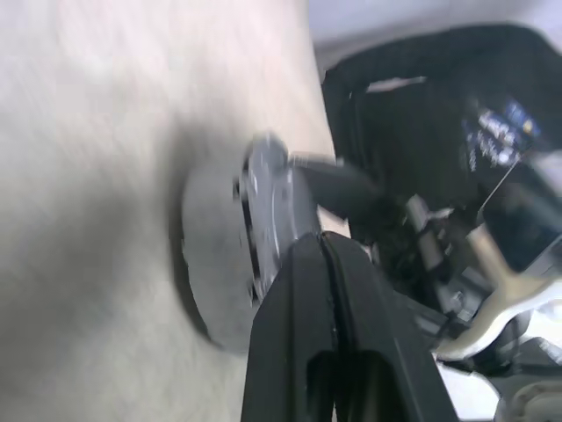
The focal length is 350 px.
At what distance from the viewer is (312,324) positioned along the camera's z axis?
0.203 feet

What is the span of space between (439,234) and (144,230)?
127 mm

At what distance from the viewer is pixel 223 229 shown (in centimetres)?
11.5

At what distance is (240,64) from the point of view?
0.239m

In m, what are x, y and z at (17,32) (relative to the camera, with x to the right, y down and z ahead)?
(-0.070, -0.049, 0.091)

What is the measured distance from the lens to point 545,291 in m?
0.146

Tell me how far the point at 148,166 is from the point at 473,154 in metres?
0.637

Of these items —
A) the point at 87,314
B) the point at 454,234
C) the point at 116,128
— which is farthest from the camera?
the point at 454,234

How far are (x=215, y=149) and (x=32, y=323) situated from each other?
0.119m

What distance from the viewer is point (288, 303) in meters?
0.067

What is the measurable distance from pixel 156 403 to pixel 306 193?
0.338 ft

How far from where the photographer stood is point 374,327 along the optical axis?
6.0cm

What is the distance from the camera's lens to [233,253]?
0.373 ft

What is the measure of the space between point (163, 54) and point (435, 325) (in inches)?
6.46

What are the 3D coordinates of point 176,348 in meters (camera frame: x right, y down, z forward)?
(-0.037, 0.047, 0.123)

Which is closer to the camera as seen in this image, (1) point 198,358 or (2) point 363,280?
(2) point 363,280

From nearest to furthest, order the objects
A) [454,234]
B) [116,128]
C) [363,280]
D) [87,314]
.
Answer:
[363,280], [87,314], [116,128], [454,234]

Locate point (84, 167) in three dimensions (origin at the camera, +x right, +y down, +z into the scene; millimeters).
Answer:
(-58, -15, 102)

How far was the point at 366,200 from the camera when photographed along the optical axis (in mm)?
176

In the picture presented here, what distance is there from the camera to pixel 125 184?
0.115 metres

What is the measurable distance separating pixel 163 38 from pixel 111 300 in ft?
0.385

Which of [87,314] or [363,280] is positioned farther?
[87,314]
